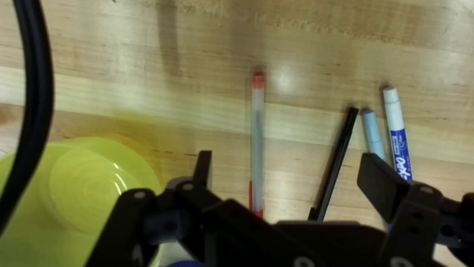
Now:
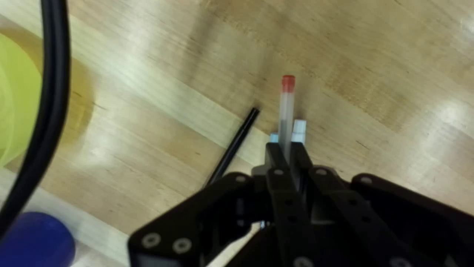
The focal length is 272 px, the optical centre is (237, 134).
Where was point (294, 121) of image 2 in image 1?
[383, 91]
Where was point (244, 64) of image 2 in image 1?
[313, 59]
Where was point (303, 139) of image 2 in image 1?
[398, 106]
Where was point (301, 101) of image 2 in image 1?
[382, 70]
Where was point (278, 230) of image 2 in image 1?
on the gripper
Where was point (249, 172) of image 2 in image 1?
[352, 156]
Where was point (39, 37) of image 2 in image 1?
[115, 117]
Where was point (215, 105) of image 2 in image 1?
[298, 109]
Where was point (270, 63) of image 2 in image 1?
[339, 46]
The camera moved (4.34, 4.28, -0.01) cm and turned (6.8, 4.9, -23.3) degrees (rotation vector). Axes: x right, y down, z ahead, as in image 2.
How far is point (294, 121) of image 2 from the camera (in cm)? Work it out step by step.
Same point in image 1: (383, 91)
Lens distortion: small
With the camera's turn undone = (383, 91) rotated by (-6.8, -4.9, 23.3) degrees = (353, 178)
Shift in x = 353 − 294 = 59 px
Pixels from centre = 353 − 237 = 116 px
Depth = (focal length × move right − pixels from centre × move ahead) / shift = (272 × 4.34 − 116 × (-0.01)) / 59 = (1180.48 − (-1.16)) / 59 = 1181.64 / 59 = 20.0 cm
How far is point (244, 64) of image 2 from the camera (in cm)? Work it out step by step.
Same point in image 1: (313, 59)
Lens distortion: small
With the camera's turn undone = (313, 59) rotated by (-6.8, -4.9, 23.3) degrees = (304, 123)
Shift in x = 304 − 244 = 60 px
Pixels from centre = 304 − 237 = 67 px
Depth = (focal length × move right − pixels from centre × move ahead) / shift = (272 × 4.34 − 67 × (-0.01)) / 60 = (1180.48 − (-0.67)) / 60 = 1181.15 / 60 = 19.7 cm
